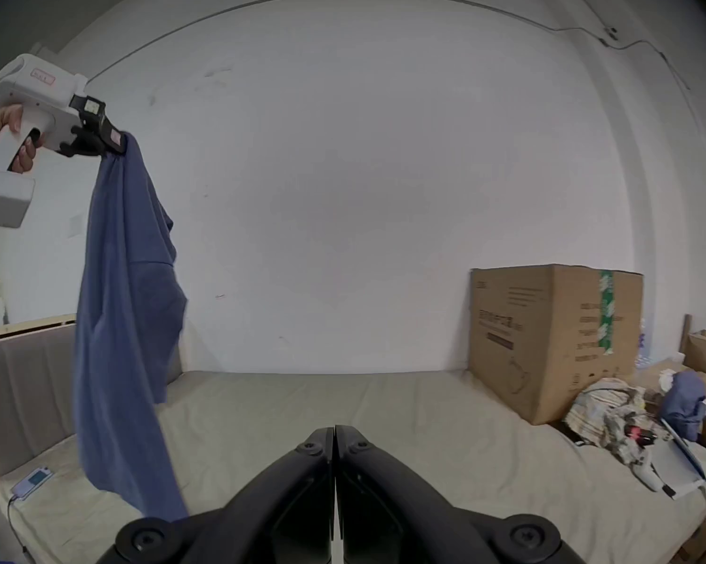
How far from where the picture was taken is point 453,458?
542 mm

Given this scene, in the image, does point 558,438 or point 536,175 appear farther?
point 536,175

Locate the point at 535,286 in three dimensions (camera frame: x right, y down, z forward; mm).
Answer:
(579, -1, 726)

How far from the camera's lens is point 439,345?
1258 millimetres

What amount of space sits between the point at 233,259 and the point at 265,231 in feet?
0.711

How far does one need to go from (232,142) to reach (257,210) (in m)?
0.450

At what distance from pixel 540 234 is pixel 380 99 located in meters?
1.098

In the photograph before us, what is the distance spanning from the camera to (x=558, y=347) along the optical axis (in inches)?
24.92

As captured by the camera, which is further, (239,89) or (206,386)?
(239,89)

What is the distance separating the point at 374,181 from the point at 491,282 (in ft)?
2.311

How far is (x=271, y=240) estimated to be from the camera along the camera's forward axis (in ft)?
4.124

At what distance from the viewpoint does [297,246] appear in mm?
1256

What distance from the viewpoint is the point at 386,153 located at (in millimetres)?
1230

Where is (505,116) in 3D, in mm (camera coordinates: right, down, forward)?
(857, -960, 1187)

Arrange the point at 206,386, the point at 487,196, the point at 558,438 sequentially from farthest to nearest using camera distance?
the point at 487,196 → the point at 206,386 → the point at 558,438

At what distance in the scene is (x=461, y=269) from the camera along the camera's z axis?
124.7 cm

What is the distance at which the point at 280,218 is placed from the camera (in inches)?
49.39

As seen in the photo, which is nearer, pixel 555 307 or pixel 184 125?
pixel 555 307

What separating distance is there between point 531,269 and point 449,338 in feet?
2.008

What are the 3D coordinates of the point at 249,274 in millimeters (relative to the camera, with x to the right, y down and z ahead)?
(-510, -45, 1260)

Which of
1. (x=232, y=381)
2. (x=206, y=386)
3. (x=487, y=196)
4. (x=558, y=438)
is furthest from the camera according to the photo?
(x=487, y=196)

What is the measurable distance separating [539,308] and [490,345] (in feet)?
1.228

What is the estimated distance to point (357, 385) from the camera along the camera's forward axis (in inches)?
42.28
